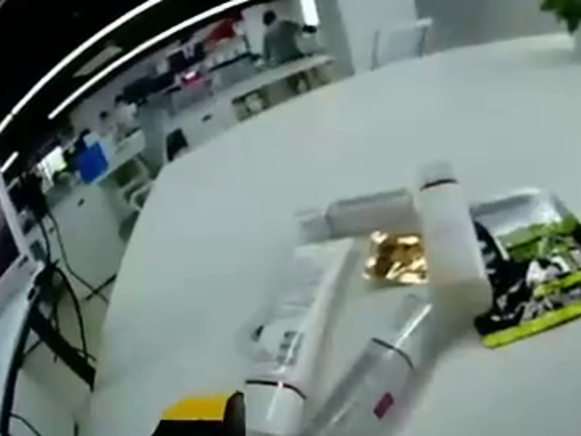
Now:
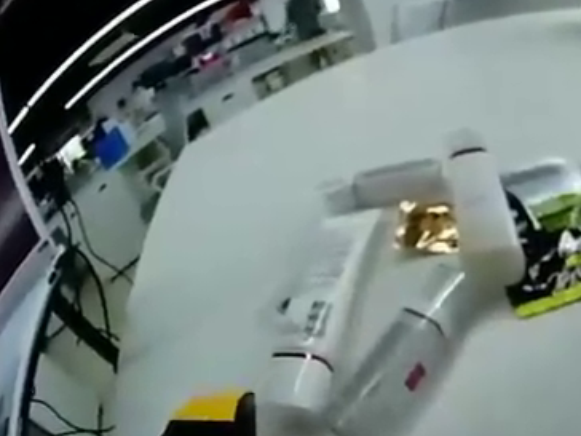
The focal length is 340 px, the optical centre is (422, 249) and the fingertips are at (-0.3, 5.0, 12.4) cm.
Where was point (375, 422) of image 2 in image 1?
out of view
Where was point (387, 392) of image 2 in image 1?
[356, 420]
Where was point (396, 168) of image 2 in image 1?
[369, 199]
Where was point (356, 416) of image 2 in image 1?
out of view
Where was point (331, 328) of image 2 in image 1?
[302, 357]
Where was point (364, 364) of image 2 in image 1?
[335, 393]
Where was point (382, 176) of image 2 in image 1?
[355, 206]
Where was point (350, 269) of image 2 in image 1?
[322, 298]
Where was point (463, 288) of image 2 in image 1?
[431, 319]
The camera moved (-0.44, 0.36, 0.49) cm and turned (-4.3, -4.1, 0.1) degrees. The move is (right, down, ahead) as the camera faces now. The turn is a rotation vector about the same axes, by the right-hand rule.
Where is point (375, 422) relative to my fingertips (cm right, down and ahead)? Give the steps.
Match in image 1: out of view, so can't triangulate
Depth by eye ≈ 16.3 cm
Right of the camera ≈ -2.5 cm
Down from the camera ≈ 9.2 cm
Offset = (right, down, depth) − fingertips = (-2.5, 9.2, 16.3) − (-0.3, 5.0, 12.4) = (-2.2, 4.2, 3.9) cm
Would closing now pinch that exact spot? no
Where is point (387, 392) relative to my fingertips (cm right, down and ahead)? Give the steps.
Match in image 1: (356, 420)
Lens distortion: too large to triangulate
Depth by eye ≈ 16.5 cm
Right of the camera ≈ -1.9 cm
Down from the camera ≈ 7.4 cm
Offset = (right, down, depth) − fingertips = (-1.9, 7.4, 16.5) − (-0.3, 5.0, 12.4) = (-1.6, 2.4, 4.1) cm
Would closing now pinch that exact spot? no
